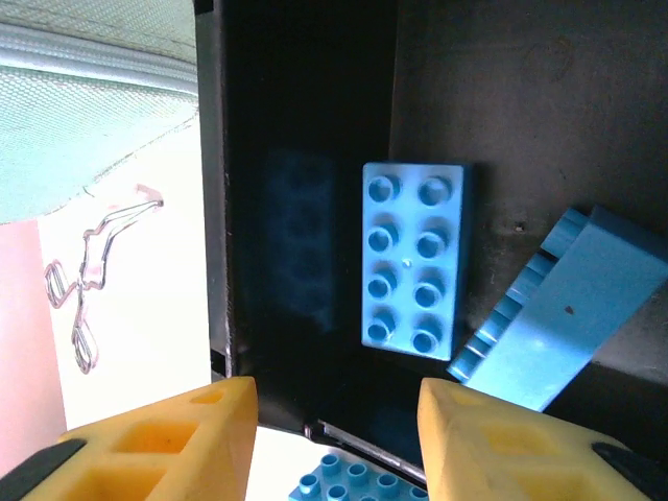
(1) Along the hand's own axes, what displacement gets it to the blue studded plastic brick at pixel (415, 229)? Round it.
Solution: right: 2 cm, up: 2 cm, forward: 5 cm
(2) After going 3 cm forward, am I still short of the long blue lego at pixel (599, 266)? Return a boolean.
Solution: false
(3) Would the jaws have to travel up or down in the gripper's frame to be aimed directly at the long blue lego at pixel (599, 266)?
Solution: up
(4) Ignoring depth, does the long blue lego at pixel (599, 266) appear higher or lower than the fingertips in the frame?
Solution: higher
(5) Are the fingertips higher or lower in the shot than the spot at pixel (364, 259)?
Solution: lower
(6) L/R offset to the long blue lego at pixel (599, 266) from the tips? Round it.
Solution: right: 6 cm
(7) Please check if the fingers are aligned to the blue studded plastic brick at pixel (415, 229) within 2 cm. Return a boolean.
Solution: false
